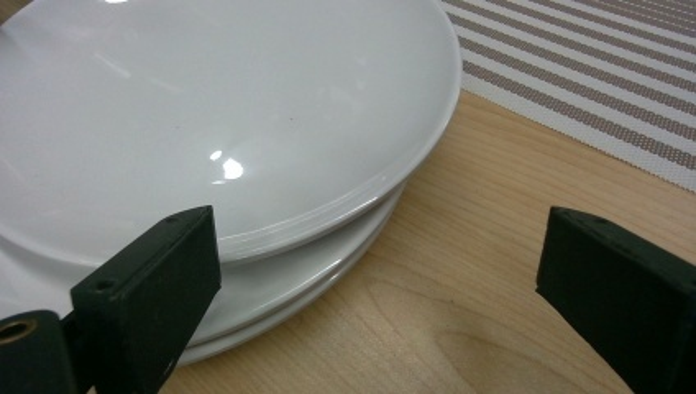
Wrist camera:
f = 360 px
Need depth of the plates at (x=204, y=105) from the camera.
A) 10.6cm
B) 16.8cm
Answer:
B) 16.8cm
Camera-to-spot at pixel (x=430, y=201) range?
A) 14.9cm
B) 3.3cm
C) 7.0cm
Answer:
A) 14.9cm
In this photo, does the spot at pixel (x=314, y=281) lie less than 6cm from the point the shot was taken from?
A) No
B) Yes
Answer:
A) No
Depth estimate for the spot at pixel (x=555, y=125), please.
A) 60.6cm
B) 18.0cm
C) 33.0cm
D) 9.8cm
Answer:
B) 18.0cm
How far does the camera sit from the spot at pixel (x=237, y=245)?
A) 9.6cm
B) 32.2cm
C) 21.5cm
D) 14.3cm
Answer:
A) 9.6cm
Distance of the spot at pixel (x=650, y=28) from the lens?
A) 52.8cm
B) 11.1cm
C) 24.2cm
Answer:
C) 24.2cm
